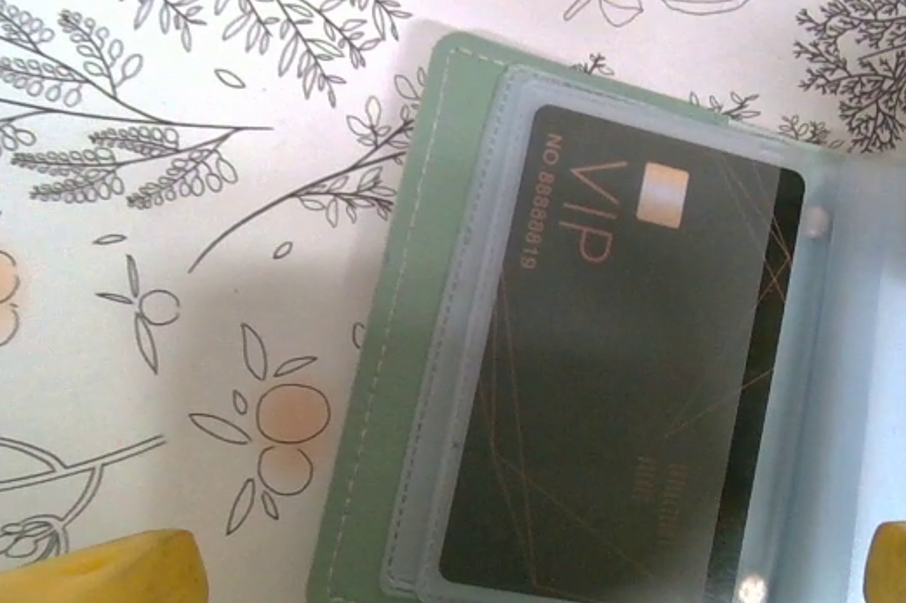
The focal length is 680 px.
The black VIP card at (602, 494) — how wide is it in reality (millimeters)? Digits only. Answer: 52
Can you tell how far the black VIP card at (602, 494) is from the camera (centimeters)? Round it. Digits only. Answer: 12
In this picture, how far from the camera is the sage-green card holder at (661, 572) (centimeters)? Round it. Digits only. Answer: 12
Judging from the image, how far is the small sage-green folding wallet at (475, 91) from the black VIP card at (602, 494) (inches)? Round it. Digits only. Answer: 3
